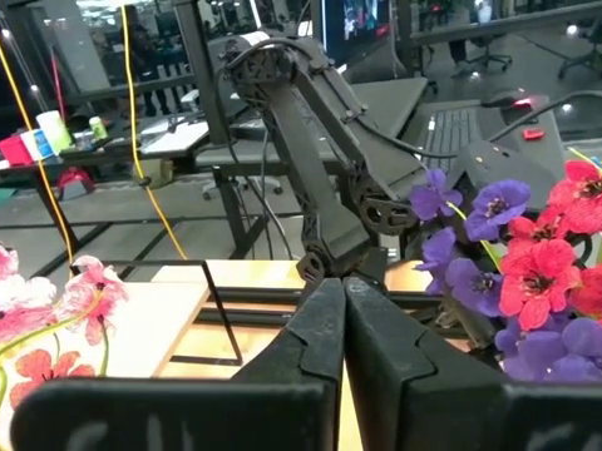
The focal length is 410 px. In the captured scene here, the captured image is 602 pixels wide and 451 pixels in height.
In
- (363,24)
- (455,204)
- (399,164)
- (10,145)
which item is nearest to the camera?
(455,204)

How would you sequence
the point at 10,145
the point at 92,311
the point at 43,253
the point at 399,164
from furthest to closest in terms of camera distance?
the point at 43,253, the point at 10,145, the point at 399,164, the point at 92,311

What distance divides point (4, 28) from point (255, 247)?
2835 millimetres

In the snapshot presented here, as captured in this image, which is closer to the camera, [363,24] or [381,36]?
[363,24]

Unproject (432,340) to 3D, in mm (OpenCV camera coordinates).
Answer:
(23, 20, 71)

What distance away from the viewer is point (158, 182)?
365.3 cm

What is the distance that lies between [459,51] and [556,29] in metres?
0.701

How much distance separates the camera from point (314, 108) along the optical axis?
1.453 feet

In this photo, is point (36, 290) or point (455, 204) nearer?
point (36, 290)

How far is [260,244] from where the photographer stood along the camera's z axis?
253.3 centimetres

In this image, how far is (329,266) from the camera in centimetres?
52.2

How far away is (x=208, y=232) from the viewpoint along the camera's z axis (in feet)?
9.153

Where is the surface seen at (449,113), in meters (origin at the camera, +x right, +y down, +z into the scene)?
(0.408, -0.309, 1.123)

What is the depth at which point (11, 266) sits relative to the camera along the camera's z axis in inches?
7.40

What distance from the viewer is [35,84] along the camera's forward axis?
342.1 centimetres

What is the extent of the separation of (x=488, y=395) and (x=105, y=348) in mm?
205

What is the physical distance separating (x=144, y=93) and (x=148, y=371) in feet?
11.702

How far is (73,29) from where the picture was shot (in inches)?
130.11

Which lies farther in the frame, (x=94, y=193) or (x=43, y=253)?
(x=94, y=193)

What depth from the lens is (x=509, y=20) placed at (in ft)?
10.696

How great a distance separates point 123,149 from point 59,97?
2.130m

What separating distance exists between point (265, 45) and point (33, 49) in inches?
151.46

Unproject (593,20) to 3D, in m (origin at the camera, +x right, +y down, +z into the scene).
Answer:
(2.202, -1.543, 3.080)
